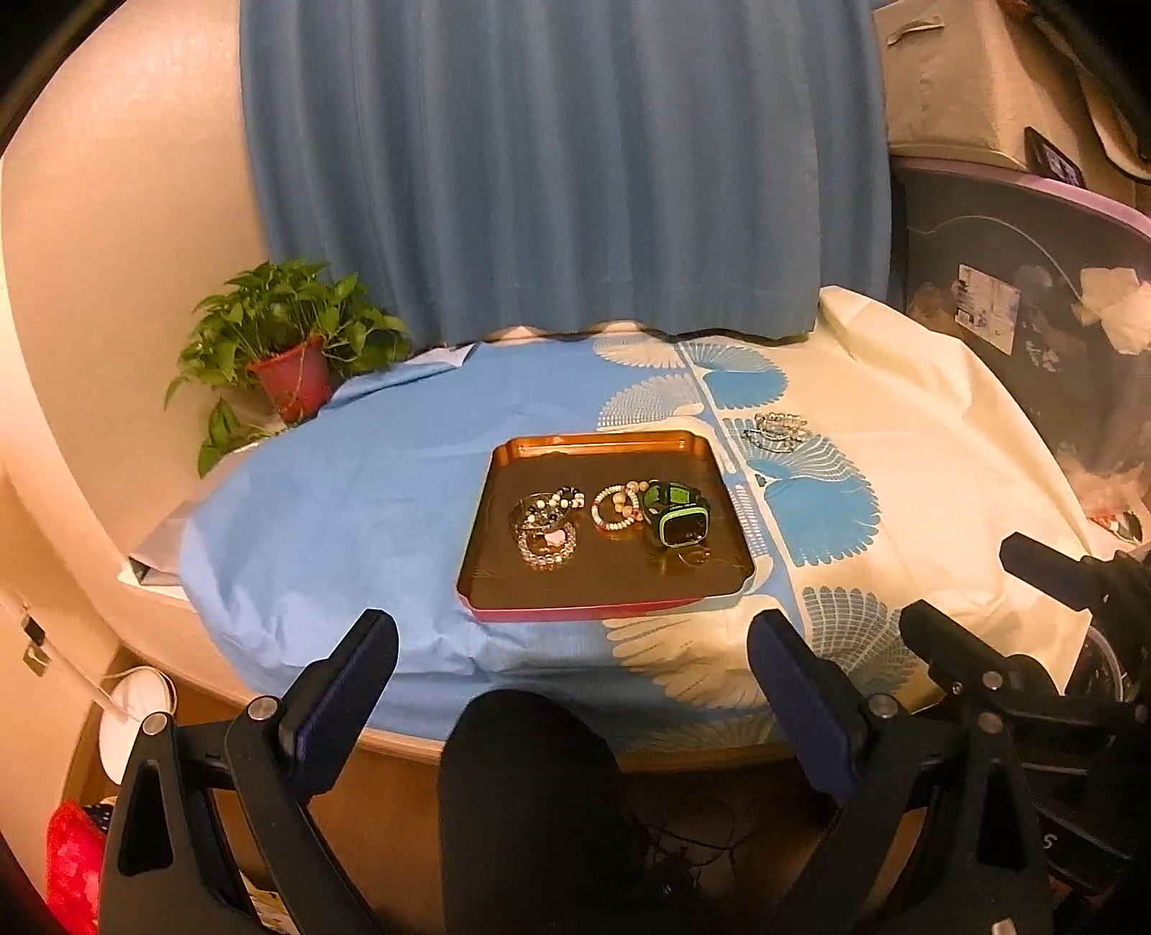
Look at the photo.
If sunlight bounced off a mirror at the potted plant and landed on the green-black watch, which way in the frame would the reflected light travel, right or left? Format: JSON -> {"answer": "right"}
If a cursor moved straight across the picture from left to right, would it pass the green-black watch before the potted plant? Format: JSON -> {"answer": "no"}
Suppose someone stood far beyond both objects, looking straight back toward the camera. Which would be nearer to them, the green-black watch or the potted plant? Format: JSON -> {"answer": "the potted plant"}
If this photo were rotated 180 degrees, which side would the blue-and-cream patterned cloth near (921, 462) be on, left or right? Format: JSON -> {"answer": "left"}
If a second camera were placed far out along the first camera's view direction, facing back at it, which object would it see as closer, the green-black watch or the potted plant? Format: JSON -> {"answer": "the potted plant"}
